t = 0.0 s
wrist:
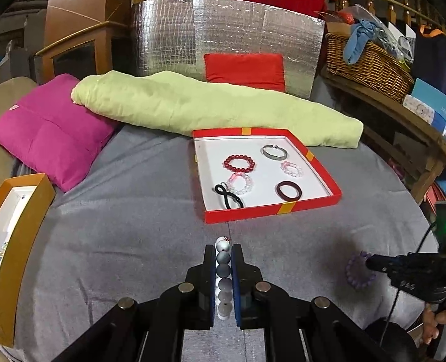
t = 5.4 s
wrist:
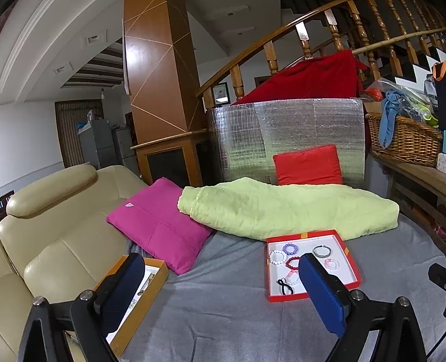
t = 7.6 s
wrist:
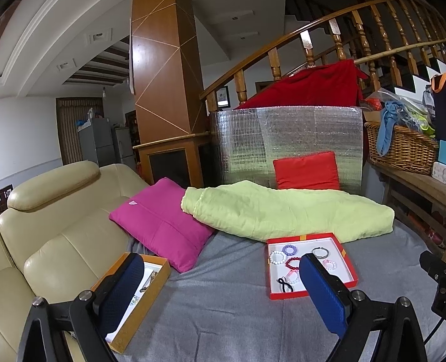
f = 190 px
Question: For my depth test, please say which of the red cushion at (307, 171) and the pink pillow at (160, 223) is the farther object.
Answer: The red cushion

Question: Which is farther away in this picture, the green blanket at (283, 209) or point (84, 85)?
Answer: Point (84, 85)

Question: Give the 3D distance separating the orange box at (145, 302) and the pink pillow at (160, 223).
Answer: 12.2in

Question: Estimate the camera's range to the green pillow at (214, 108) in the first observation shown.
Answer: 18.1in

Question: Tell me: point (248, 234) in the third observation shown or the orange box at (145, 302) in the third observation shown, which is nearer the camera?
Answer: The orange box at (145, 302) in the third observation shown

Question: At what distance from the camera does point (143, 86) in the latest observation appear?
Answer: 42.5in

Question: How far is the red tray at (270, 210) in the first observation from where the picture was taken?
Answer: 11.8in

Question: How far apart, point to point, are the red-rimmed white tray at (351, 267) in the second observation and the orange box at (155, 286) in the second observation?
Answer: 23.9in

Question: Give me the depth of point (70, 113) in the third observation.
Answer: 132.5in

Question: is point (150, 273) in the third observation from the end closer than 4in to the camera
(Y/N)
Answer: N

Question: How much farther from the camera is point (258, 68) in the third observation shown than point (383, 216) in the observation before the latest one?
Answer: 134.6in

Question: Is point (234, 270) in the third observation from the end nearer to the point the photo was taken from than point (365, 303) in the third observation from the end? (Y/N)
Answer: Y

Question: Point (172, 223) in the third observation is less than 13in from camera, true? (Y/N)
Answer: N

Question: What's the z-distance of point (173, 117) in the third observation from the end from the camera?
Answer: 16.9in

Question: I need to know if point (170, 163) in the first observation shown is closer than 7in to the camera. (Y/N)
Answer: N

